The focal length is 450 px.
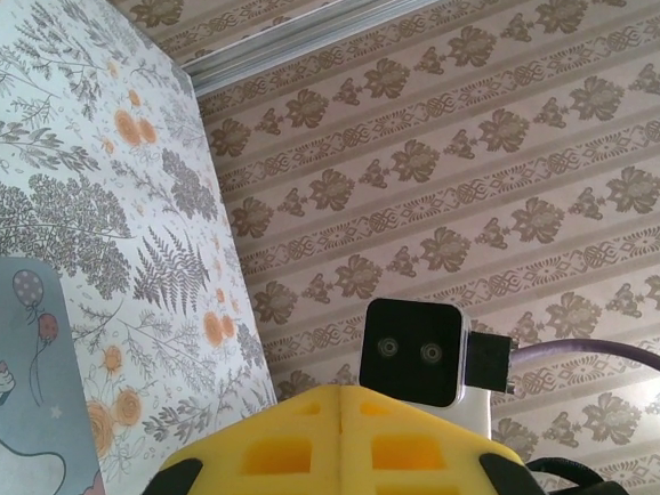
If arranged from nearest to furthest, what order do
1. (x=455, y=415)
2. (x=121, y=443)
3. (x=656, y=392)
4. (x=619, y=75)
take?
(x=455, y=415) < (x=121, y=443) < (x=656, y=392) < (x=619, y=75)

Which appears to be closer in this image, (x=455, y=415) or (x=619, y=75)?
(x=455, y=415)

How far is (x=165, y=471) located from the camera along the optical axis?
0.204ft

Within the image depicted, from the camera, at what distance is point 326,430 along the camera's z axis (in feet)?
0.237

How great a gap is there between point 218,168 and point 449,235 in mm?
386

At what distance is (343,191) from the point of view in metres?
0.690

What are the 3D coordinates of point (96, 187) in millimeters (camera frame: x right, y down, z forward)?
(-205, -53, 387)

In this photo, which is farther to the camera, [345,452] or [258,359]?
[258,359]

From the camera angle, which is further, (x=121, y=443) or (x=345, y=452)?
(x=121, y=443)

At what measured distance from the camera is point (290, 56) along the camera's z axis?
723 mm

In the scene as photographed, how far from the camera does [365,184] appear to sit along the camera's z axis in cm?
68.4

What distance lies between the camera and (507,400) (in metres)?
0.618

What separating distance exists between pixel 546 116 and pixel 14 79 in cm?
63.8

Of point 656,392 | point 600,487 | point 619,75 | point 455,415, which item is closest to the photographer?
point 455,415

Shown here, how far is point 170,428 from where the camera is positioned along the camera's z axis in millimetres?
383

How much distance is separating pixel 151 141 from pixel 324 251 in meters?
0.295

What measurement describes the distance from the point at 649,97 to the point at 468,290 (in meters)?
0.372

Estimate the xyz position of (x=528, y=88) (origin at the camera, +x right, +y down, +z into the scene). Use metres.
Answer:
(0.293, -0.236, 0.651)

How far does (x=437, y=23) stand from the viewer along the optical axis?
68.5 centimetres

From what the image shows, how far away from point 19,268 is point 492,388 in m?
0.206

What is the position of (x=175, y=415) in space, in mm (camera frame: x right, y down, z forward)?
(-137, 149, 393)

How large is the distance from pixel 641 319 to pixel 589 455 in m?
0.196

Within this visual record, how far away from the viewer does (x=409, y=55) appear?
0.690 metres
